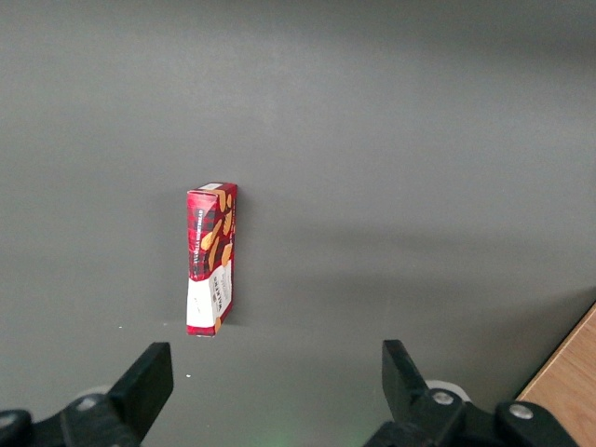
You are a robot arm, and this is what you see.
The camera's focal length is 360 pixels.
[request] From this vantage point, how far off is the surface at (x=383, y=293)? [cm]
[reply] 57.6 centimeters
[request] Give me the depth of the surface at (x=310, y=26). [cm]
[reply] 47.5 centimeters
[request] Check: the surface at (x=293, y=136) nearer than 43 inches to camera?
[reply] yes
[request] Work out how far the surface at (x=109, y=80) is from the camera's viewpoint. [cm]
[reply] 49.6 centimeters
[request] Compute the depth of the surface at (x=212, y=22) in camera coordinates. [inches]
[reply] 18.7 inches
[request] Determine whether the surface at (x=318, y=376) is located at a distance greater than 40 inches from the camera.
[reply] no
